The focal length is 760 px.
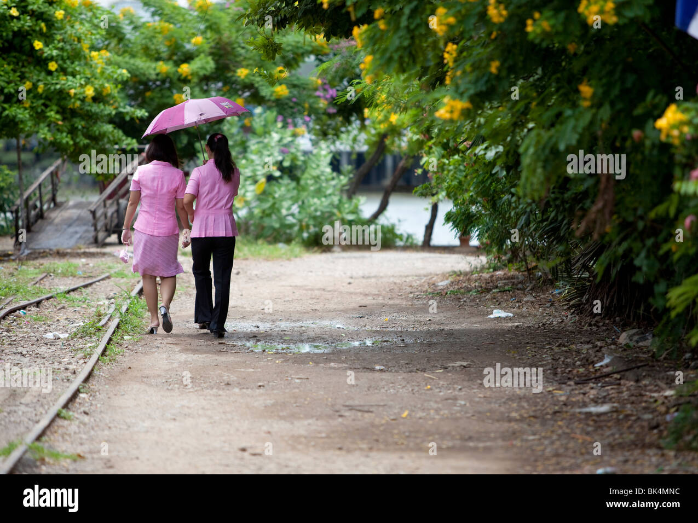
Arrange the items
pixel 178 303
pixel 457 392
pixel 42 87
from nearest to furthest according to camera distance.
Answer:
pixel 457 392, pixel 178 303, pixel 42 87

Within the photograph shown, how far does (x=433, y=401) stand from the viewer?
18.1ft

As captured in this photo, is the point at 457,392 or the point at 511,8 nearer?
the point at 511,8

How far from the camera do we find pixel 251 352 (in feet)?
23.7

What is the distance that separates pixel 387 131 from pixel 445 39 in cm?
1350

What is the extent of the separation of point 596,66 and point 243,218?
14.0 meters

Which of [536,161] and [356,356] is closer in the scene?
[536,161]

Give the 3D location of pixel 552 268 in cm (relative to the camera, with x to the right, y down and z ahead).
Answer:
(252, 9, 943)

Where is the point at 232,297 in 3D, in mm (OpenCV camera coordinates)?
(-1664, 522, 10943)

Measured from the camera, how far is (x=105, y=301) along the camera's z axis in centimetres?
1003

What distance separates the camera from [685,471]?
13.0 feet

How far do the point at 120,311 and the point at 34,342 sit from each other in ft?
3.68

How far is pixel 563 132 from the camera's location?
14.7ft

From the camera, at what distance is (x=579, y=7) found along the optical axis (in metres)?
4.32

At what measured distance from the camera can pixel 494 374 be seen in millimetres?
6250

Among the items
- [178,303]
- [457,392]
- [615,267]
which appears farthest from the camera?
[178,303]

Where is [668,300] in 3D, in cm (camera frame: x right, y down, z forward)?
(208, 25, 496)

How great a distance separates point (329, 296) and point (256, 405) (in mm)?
5741

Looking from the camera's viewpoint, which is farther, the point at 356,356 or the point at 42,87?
the point at 42,87

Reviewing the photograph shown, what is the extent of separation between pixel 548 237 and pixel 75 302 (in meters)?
5.91

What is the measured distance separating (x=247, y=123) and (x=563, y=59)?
14.2 meters

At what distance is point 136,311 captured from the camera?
8805 mm
